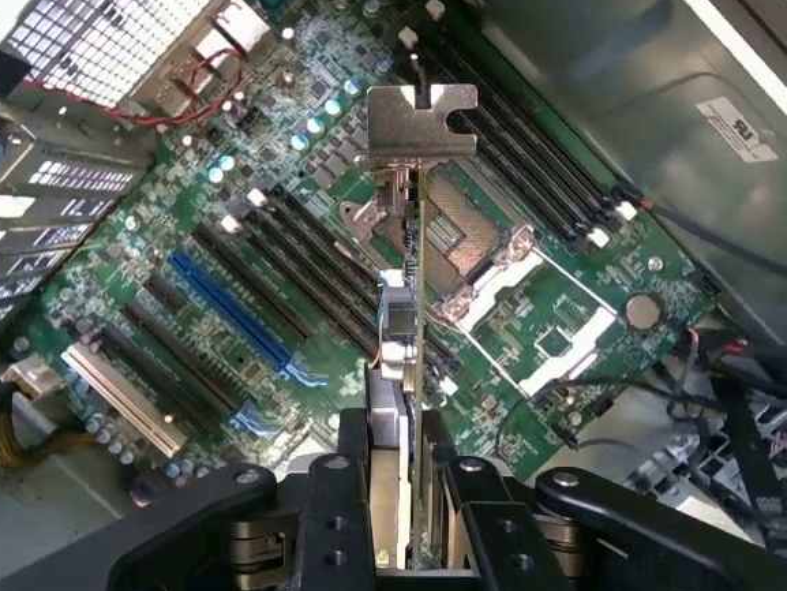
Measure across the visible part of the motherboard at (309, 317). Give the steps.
True size ≈ 30.4 cm
Edge pixels: (162, 465), (535, 91)
Size in pixels = √((535 − 162)² + (465 − 91)²) = 528 px
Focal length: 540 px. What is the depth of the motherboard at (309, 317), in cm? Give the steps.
Depth = focal length × true size / size in pixels = 540 × 30.4 / 528 = 31.1 cm
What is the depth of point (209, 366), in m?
0.32
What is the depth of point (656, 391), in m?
0.28
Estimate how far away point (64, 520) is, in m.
0.27
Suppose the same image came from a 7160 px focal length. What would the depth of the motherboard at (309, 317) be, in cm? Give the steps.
Depth = focal length × true size / size in pixels = 7160 × 30.4 / 528 = 412.2 cm
